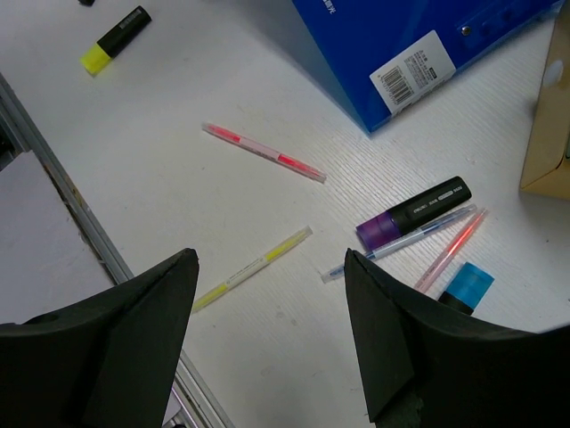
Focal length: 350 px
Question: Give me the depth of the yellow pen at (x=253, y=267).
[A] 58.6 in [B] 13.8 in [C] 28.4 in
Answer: B

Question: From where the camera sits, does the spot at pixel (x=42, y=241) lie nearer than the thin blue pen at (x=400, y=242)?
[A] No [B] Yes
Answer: A

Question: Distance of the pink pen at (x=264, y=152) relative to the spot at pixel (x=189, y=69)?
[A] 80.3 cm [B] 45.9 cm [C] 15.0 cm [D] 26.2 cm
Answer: C

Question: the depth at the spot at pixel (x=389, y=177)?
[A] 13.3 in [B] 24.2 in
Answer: A

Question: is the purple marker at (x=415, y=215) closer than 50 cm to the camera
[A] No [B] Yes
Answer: B

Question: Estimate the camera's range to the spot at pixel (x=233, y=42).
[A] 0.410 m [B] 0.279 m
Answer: A

